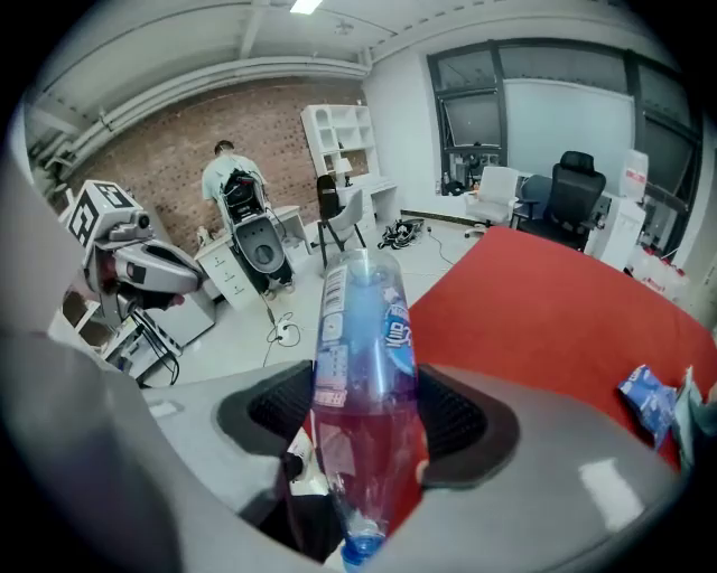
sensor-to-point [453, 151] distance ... 2.03 metres
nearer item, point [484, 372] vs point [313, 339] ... point [484, 372]
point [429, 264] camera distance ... 1.63 metres
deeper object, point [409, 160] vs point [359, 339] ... point [409, 160]
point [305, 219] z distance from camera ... 2.40 metres
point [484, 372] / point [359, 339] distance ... 0.16 metres
